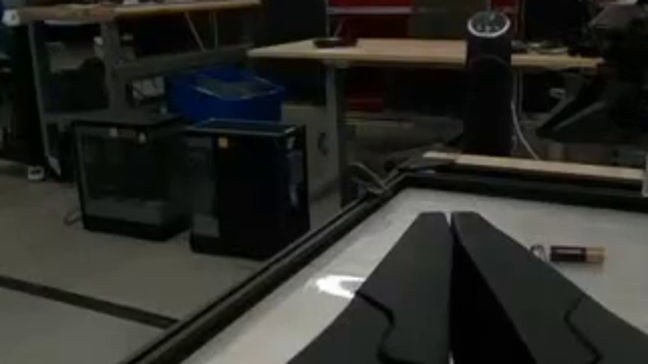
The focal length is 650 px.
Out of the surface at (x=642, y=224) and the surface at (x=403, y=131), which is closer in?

The surface at (x=642, y=224)

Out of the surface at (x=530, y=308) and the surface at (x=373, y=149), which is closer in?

The surface at (x=530, y=308)

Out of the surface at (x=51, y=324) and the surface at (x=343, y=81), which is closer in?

The surface at (x=51, y=324)

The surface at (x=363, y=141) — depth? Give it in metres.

4.06 m

